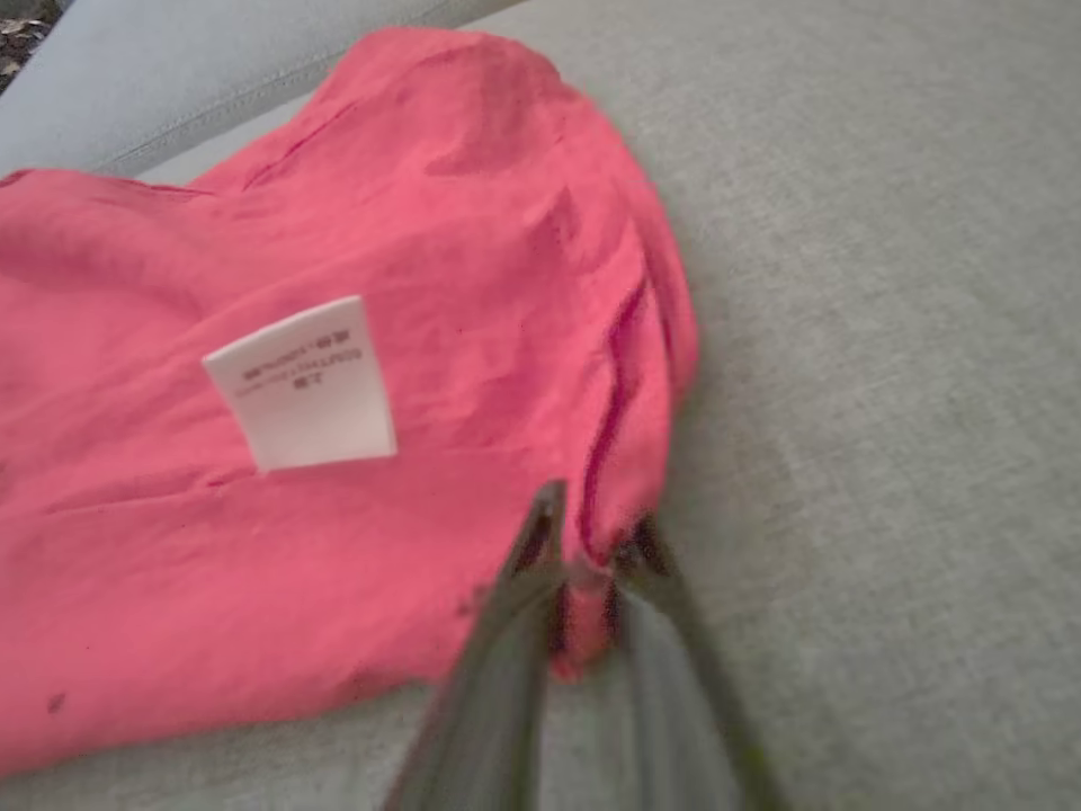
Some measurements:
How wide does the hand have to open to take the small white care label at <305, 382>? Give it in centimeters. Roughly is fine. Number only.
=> 3
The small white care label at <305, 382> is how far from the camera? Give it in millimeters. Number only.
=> 99
